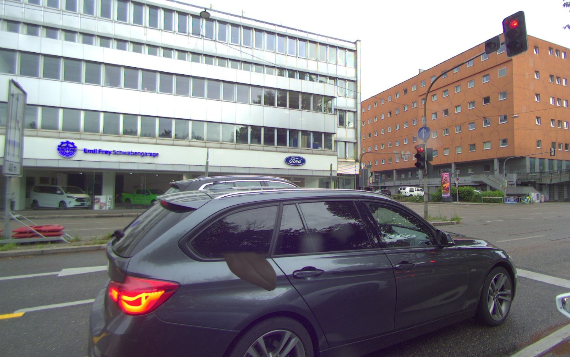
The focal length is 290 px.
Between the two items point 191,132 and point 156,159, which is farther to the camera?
point 191,132

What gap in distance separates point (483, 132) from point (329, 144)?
4006 cm

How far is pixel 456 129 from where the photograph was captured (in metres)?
58.5

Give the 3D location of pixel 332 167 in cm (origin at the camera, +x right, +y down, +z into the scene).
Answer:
(450, -122, 2876)

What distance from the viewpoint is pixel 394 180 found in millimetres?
73961

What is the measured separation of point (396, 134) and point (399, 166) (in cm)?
773

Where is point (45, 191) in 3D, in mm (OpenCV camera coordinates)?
(-19509, 814, 23586)

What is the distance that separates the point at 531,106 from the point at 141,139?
62.2m

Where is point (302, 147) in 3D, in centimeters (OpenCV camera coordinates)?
(148, -305, 2765)

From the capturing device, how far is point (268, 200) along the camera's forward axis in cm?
219

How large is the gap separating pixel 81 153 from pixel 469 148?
60801mm

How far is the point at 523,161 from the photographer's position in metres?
50.2

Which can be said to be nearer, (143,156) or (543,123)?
(143,156)

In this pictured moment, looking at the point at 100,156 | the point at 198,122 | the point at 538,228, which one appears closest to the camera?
the point at 538,228

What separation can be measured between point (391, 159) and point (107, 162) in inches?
2647

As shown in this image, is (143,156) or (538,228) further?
(143,156)

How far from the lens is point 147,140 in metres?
22.7

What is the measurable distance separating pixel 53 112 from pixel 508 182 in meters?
61.0

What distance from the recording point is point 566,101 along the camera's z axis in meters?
55.4

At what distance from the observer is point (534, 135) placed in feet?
169

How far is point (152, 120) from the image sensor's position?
80.4 feet

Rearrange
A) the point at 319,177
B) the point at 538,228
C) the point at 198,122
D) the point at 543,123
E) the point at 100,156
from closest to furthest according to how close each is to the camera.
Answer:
1. the point at 538,228
2. the point at 100,156
3. the point at 198,122
4. the point at 319,177
5. the point at 543,123

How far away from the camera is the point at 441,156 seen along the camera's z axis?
61698 millimetres
